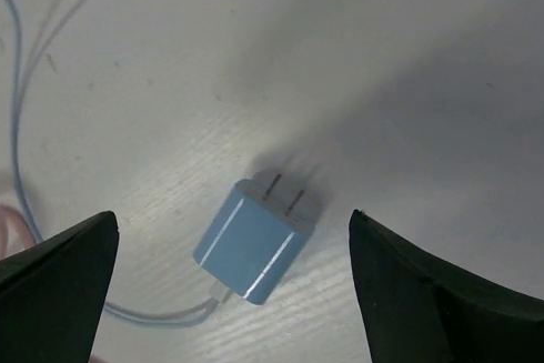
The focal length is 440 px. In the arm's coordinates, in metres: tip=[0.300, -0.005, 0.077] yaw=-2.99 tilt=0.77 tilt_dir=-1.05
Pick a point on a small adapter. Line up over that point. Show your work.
Small adapter: pixel (255, 235)
Going straight down, the gripper lands at: (284, 185)
Offset right in the picture ≈ -0.005 m
Offset up in the picture ≈ -0.018 m
Picture right, in the arm's axes = (cos(yaw), sin(yaw)) = (cos(-2.99), sin(-2.99)) = (-0.989, -0.151)
Picture up, in the arm's axes = (-sin(yaw), cos(yaw)) = (0.151, -0.989)
Move = offset right × picture right + offset up × picture up = -0.005 × (-0.989, -0.151) + (-0.018) × (0.151, -0.989) = (0.002, 0.019) m
Target = tip + move = (0.300, -0.005) + (0.002, 0.019) = (0.302, 0.014) m
Length of the move = √(0.002² + 0.019²) = 0.019 m
Already lined up (within 0.02 m)? 0.019 < 0.02, so yes
